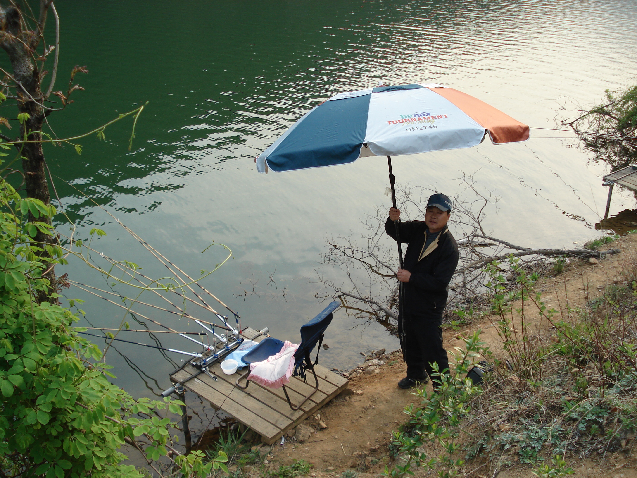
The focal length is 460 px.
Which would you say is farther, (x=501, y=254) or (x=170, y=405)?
(x=501, y=254)

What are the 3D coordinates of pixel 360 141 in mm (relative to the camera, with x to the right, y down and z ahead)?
(324, -758, 3621)

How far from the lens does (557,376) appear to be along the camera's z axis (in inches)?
140

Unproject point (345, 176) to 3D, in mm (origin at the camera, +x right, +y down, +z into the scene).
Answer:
(707, -1651, 12336)

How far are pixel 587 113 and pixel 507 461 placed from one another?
1175 cm

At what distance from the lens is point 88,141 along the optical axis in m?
13.1

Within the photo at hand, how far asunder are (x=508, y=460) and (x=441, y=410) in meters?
0.50

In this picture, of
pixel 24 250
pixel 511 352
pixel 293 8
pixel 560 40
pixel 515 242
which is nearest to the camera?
pixel 24 250

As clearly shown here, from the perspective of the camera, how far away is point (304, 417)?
464cm

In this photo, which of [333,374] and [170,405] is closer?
[170,405]

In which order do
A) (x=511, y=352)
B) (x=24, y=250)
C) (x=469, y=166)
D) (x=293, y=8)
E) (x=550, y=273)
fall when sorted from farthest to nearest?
(x=293, y=8), (x=469, y=166), (x=550, y=273), (x=511, y=352), (x=24, y=250)

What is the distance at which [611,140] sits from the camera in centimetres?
1262

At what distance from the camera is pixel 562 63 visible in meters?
23.1

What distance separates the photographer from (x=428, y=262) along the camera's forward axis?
4.22 meters

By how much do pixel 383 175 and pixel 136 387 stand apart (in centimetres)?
831

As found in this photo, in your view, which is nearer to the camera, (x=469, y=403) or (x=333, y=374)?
(x=469, y=403)

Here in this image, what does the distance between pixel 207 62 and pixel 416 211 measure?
1503 centimetres

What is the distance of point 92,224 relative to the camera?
947 cm

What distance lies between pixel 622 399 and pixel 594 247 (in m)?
6.49

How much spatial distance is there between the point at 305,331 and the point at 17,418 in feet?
7.43

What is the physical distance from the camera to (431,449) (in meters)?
3.67

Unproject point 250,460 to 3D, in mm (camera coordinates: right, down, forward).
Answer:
(-631, 2049, 4305)

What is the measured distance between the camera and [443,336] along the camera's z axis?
6559 millimetres
